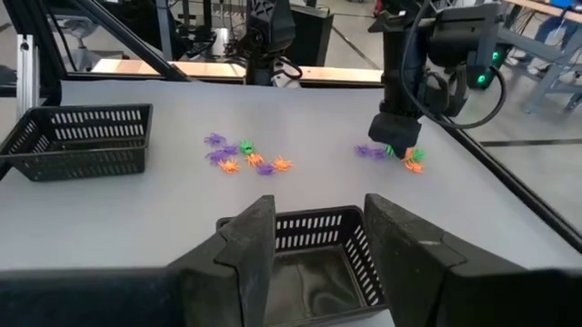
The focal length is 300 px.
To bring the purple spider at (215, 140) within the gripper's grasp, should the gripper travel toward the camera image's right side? No.
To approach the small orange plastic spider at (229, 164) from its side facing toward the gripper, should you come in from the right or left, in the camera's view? Right.
